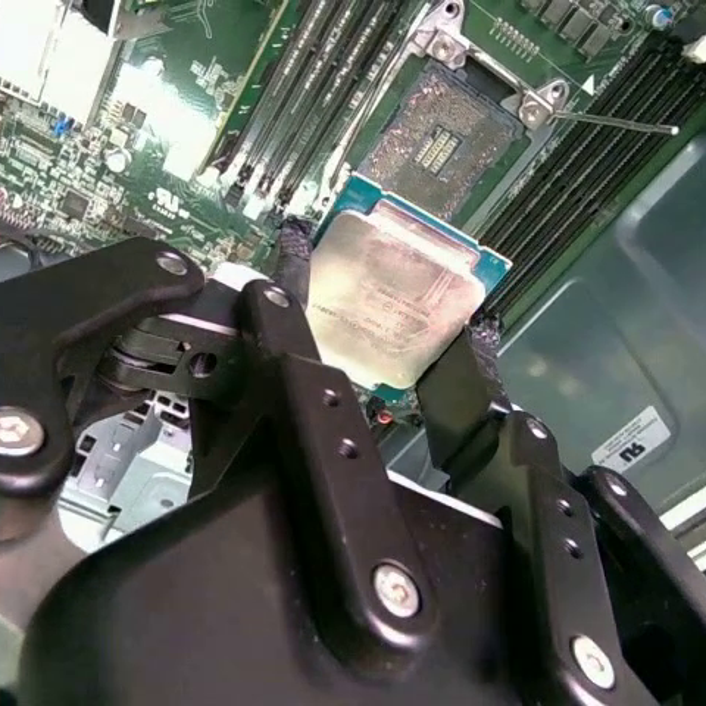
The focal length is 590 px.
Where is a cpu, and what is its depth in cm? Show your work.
Location: (400, 287)
Edges: (312, 252), (455, 334)
Span in pixels = sqrt((455 - 312)^2 + (334 - 252)^2) = 165 px
Actual span ≈ 4.1 cm
Distance = focal length * actual span / span in pixels = 590 * 4.1 / 165 = 14.7 cm
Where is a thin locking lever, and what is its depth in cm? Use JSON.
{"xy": [614, 121], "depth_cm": 24.4}
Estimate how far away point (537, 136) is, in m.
0.252
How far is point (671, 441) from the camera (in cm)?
19.4
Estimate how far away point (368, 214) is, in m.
0.136
